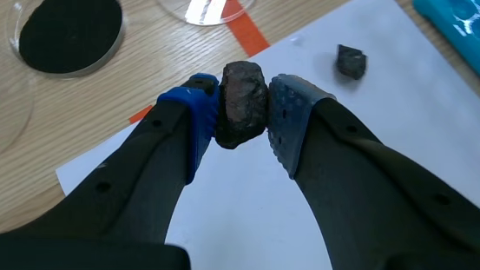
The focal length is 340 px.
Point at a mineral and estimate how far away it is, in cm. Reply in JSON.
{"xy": [242, 114], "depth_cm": 12.9}
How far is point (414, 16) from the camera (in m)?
0.282
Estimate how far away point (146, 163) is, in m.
0.085
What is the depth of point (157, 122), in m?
0.105
